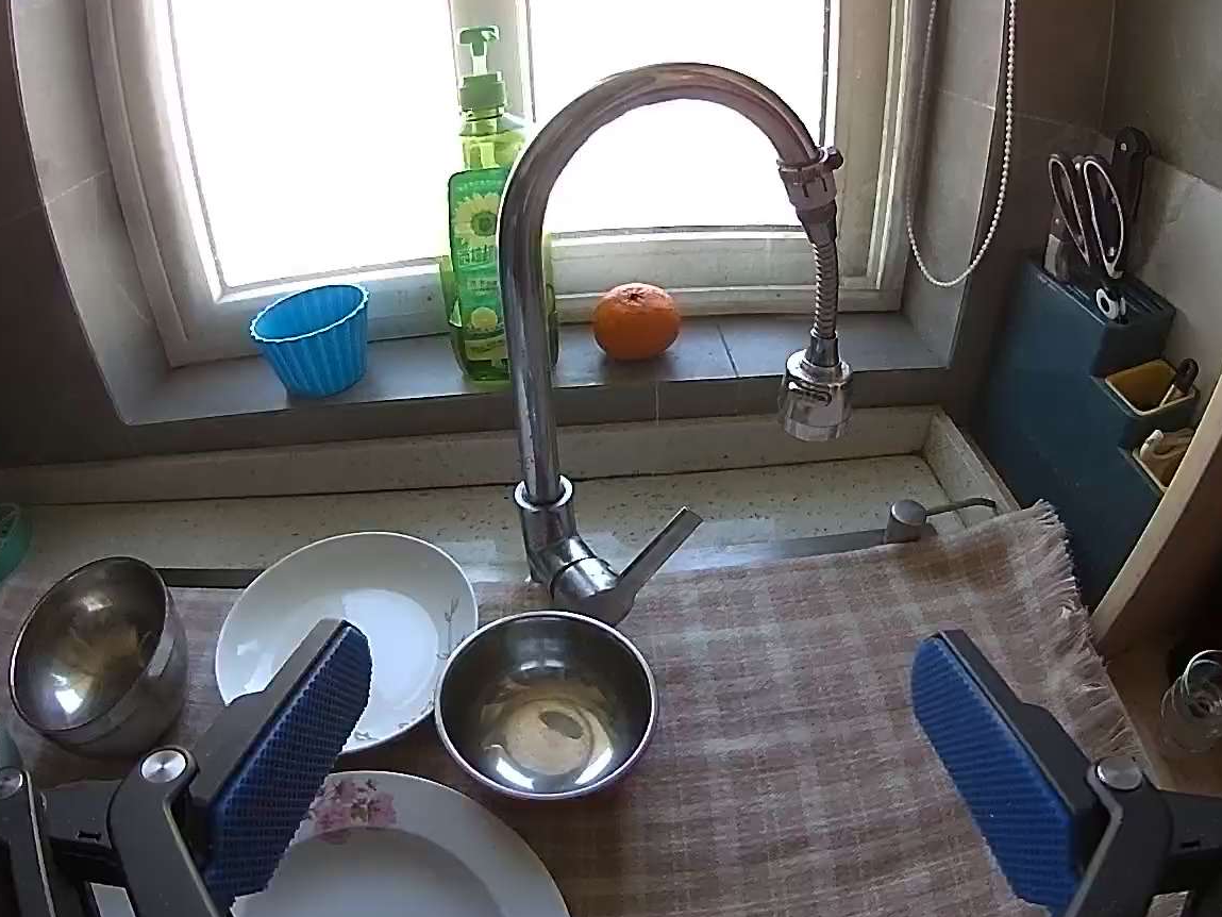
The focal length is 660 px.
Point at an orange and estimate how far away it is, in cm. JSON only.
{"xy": [634, 319], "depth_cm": 53.0}
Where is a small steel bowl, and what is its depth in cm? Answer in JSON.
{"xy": [546, 699], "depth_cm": 34.1}
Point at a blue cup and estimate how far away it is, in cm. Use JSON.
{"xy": [333, 334], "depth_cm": 49.8}
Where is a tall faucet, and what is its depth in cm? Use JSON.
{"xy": [575, 579], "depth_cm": 38.3}
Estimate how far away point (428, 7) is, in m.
0.461
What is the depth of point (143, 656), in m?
0.318
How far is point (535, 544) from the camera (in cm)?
41.1
